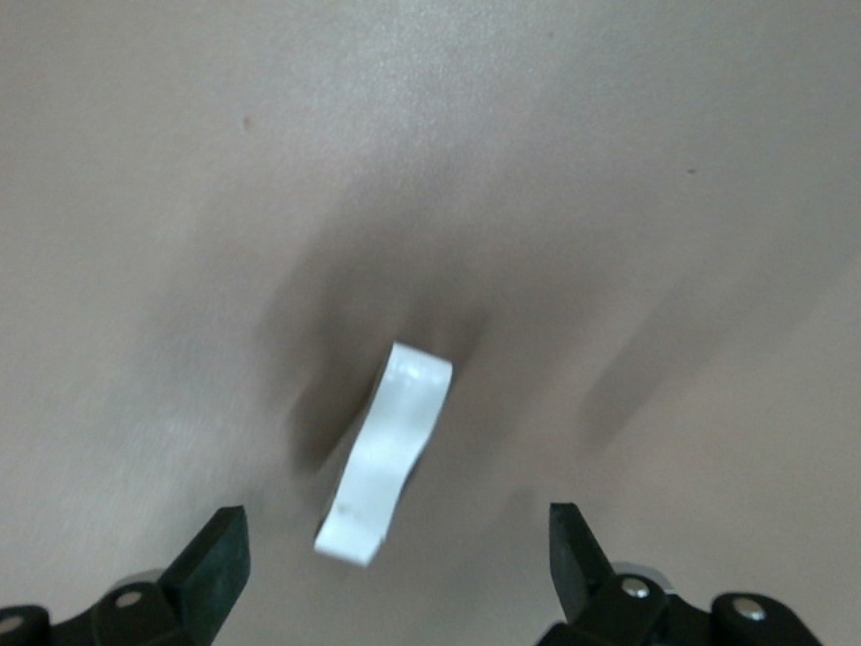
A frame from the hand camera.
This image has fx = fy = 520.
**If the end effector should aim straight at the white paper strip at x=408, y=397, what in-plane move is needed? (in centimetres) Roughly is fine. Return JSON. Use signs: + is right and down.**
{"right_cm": 0, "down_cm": -4}

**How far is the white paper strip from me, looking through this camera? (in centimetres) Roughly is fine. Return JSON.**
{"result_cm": 14}

